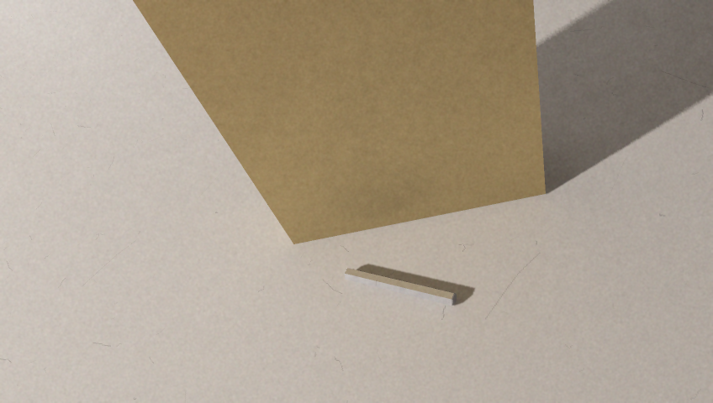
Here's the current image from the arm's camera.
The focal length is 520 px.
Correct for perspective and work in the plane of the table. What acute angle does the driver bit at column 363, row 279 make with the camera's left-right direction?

about 25°

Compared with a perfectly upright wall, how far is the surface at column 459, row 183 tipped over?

about 0°

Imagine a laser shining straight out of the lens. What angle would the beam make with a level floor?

about 45°

